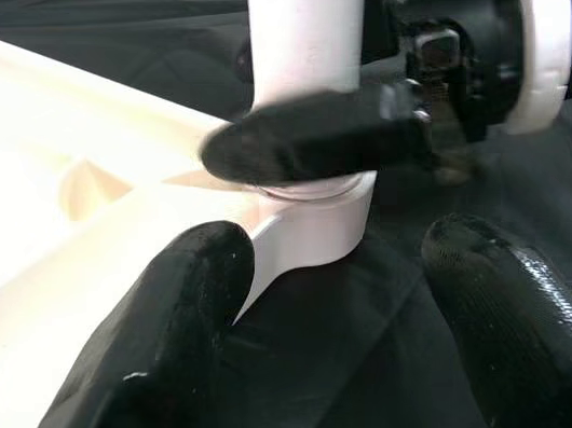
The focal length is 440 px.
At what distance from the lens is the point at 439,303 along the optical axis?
0.093 meters

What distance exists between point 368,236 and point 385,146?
0.300ft

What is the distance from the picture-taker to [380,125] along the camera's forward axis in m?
0.114

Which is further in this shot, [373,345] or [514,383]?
[373,345]

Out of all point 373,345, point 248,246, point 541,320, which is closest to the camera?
point 541,320

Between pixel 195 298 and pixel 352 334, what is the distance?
10.8 cm

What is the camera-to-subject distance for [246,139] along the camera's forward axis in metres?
0.129

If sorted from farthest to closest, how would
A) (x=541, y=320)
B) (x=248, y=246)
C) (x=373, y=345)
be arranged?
(x=373, y=345) > (x=248, y=246) > (x=541, y=320)

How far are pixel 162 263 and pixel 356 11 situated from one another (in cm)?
9.4

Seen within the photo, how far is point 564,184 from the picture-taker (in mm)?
231

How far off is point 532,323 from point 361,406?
9.6 cm

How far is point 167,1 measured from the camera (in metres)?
0.486

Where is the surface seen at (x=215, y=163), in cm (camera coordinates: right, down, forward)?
(-2.2, -1.6, 14.1)

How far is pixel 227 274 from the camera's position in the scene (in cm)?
8.5

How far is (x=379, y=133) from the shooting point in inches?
4.53

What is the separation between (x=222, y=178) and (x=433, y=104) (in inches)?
2.75

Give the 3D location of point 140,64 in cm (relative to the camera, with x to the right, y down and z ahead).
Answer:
(-10.8, -11.2, 32.8)

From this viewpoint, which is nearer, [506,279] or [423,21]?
[506,279]

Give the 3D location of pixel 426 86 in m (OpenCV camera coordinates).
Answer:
(0.040, -0.037, 0.124)

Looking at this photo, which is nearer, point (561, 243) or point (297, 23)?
point (297, 23)

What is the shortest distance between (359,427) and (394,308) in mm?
50

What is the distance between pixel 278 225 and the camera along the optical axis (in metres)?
0.171

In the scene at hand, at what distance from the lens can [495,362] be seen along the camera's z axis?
0.222 ft
